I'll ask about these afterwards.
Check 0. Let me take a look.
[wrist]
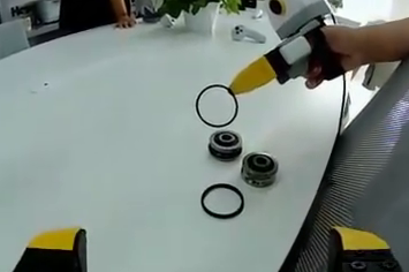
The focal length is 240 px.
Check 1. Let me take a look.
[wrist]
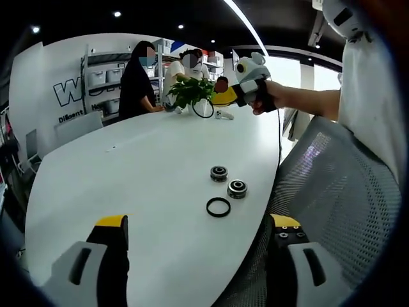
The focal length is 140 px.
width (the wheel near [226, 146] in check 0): 4.1cm
